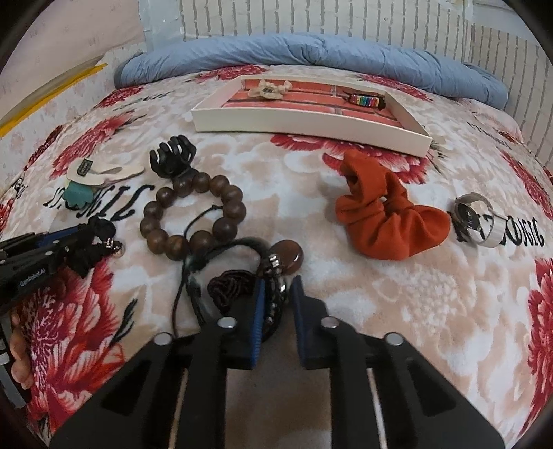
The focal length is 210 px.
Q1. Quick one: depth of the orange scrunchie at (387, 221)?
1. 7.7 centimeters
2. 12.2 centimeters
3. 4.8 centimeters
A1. 2.

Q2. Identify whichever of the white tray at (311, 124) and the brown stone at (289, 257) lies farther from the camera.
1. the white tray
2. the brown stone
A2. 1.

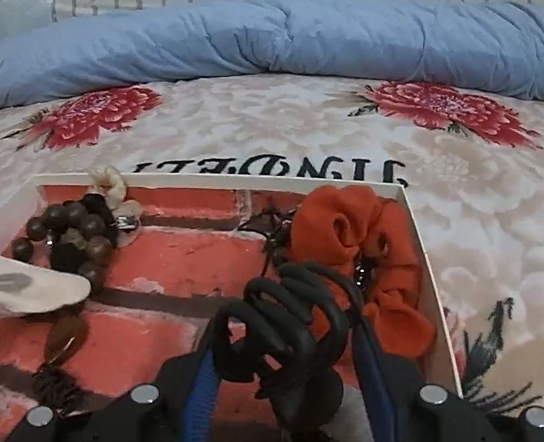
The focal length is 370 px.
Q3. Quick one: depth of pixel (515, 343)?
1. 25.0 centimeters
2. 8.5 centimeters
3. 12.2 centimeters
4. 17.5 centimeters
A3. 4.

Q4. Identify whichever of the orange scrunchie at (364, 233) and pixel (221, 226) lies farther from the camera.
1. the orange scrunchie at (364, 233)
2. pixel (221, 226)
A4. 2.

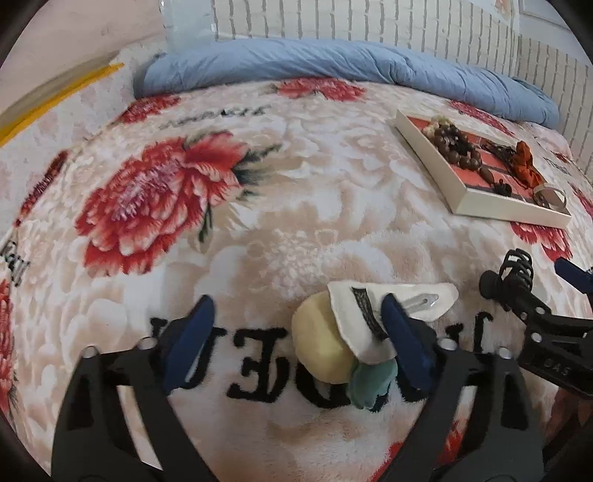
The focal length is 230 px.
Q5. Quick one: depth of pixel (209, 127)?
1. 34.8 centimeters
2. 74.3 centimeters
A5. 1.

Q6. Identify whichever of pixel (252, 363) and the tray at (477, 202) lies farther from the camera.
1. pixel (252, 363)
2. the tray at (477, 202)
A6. 2.

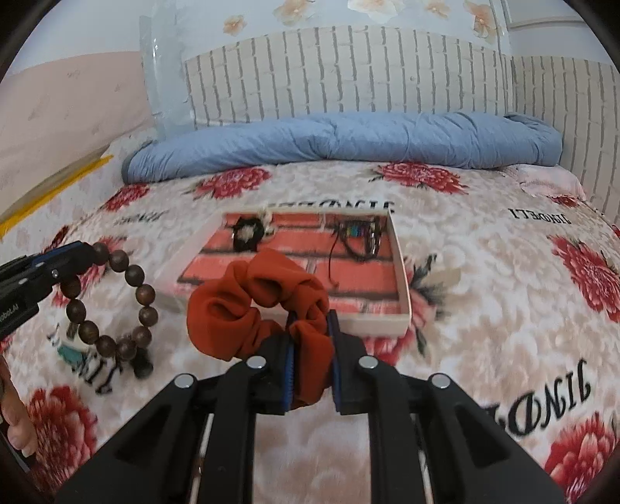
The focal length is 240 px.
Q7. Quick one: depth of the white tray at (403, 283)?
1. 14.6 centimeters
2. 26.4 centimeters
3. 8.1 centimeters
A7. 2.

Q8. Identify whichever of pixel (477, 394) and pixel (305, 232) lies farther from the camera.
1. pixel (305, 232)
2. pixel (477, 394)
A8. 1.

